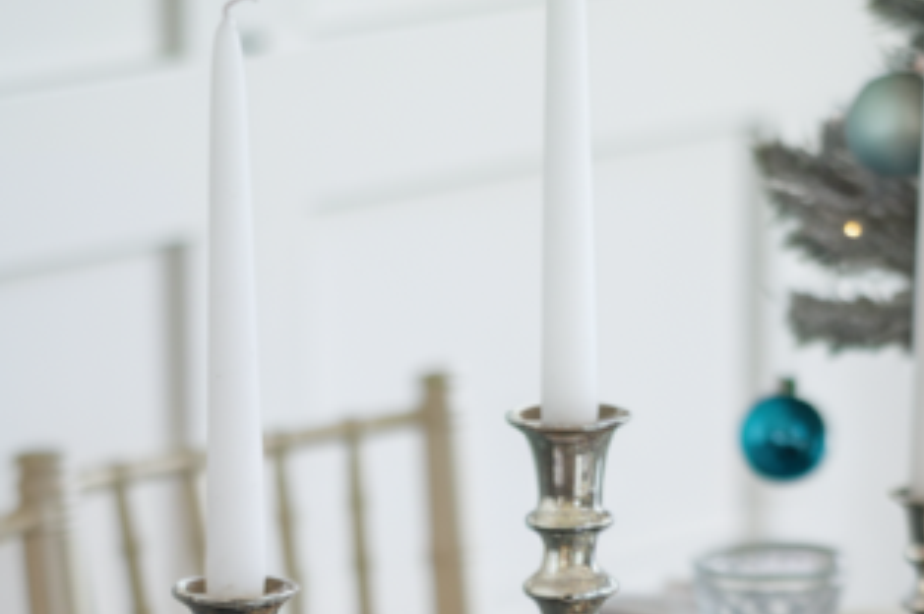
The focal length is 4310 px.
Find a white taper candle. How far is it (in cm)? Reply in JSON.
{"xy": [231, 346], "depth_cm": 173.2}
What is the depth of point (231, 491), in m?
1.74
